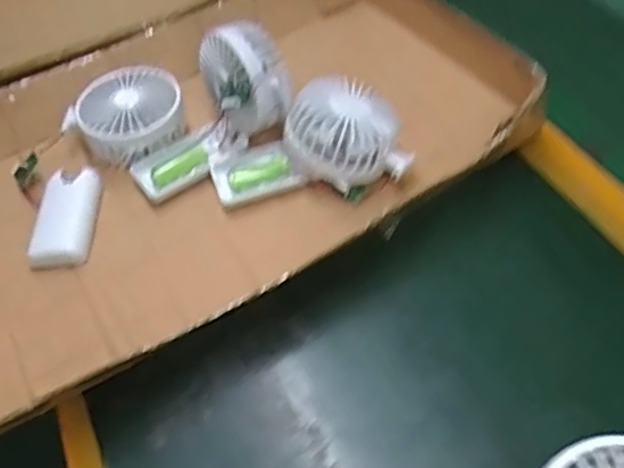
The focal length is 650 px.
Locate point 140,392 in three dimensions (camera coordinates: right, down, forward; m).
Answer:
(-0.110, 0.102, 0.424)

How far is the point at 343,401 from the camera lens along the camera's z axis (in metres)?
0.408

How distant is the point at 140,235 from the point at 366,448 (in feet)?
0.795

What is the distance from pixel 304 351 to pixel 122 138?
238 millimetres

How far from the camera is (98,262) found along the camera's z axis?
50.2cm

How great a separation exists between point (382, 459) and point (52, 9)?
0.816 m

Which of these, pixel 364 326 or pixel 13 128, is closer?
pixel 364 326

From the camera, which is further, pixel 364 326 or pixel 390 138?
pixel 390 138

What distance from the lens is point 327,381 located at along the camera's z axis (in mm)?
416

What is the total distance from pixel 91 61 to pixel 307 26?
0.218 metres

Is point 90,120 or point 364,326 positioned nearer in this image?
point 364,326

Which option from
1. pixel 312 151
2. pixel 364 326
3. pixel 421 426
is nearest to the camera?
pixel 421 426

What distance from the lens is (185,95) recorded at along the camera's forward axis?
0.657 meters

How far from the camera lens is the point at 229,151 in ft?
1.803

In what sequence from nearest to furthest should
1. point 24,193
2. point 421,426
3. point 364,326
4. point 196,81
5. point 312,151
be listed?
point 421,426, point 364,326, point 312,151, point 24,193, point 196,81

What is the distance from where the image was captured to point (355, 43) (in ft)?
2.255

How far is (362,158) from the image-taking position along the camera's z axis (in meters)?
0.491

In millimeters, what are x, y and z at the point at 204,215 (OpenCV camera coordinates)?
(-84, -15, 513)

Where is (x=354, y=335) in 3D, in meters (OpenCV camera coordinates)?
(0.028, 0.068, 0.436)

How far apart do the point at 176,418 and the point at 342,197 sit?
207 mm

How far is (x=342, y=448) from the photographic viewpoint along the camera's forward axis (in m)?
0.390

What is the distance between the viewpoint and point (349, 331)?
438 mm

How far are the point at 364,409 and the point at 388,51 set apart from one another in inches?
16.14
